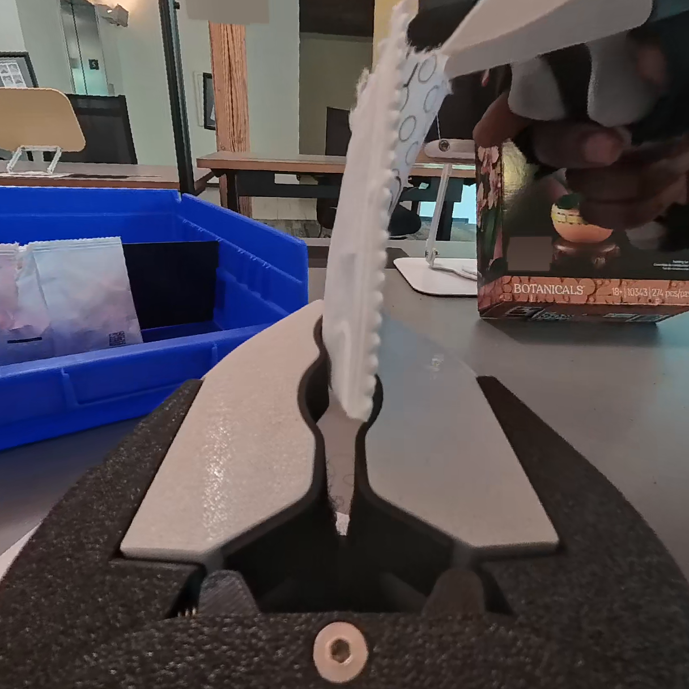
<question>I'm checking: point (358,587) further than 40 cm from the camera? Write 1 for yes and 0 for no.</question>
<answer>0</answer>
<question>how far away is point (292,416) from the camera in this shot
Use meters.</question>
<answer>0.086</answer>
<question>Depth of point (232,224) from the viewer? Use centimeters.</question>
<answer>37.7</answer>
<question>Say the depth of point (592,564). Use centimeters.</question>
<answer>6.2</answer>
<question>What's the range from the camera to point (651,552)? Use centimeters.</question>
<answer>6.4</answer>
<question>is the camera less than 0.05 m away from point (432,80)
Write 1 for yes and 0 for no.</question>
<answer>0</answer>
